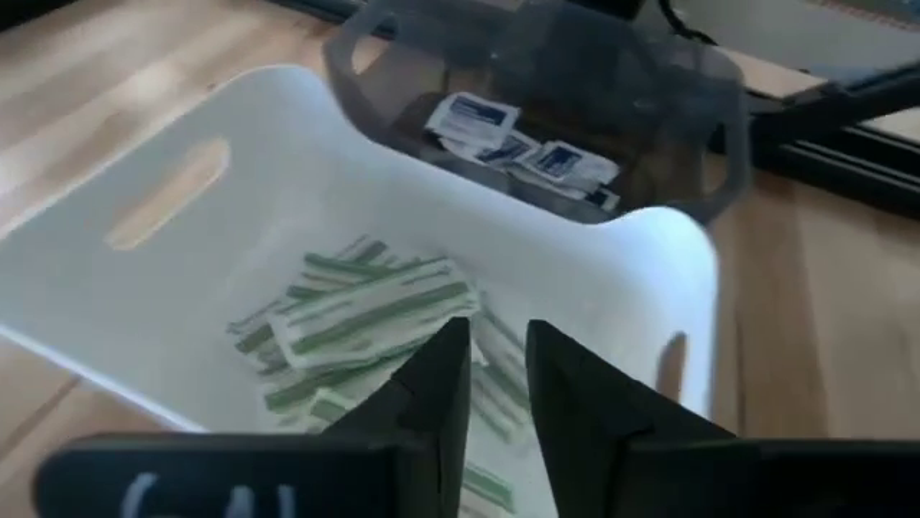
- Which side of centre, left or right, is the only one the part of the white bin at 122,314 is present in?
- left
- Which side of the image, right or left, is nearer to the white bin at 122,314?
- left
